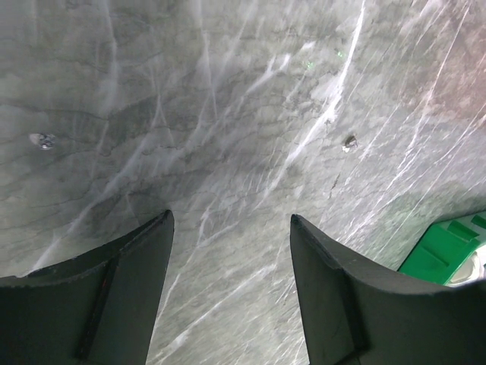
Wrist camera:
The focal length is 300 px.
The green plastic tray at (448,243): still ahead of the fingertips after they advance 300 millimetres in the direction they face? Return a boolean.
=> false
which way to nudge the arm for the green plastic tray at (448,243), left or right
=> Confirmed: right.
